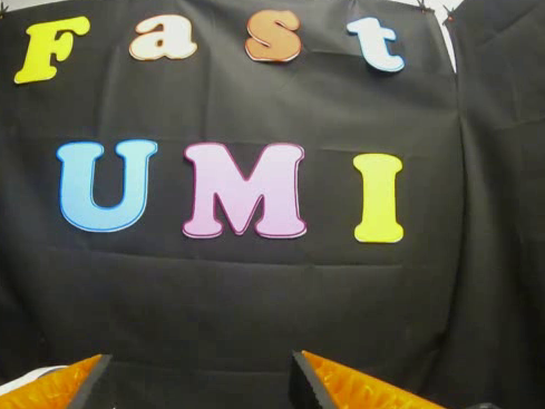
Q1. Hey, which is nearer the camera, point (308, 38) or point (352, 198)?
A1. point (352, 198)

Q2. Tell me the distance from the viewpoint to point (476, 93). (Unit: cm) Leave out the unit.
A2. 112.9

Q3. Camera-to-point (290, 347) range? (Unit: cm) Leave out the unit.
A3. 90.8

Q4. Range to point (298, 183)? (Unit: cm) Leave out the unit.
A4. 102.4

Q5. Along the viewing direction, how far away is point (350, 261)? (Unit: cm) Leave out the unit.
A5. 97.2

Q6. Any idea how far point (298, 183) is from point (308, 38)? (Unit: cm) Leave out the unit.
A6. 67.9

